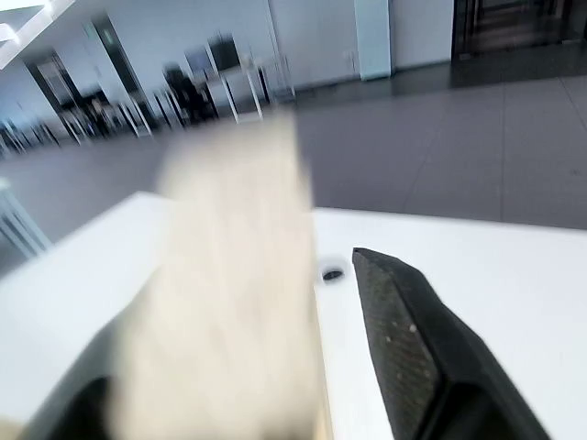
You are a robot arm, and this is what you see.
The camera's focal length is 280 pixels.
> How far back from the lens is the spot at pixel (447, 326)?
(1) 39 mm (2) 59 mm
(2)
> What's the straight distance from the spot at pixel (578, 401) over to the spot at pixel (423, 311)?
(1) 128 mm (2) 454 mm (3) 241 mm (4) 68 mm
(3)
> please estimate depth for the spot at pixel (423, 311)
(1) 62 mm (2) 128 mm (3) 266 mm (4) 554 mm
(1)
> For this image, is the spot at pixel (578, 401) less than 400 mm away from the camera?
(1) Yes (2) No
(1)
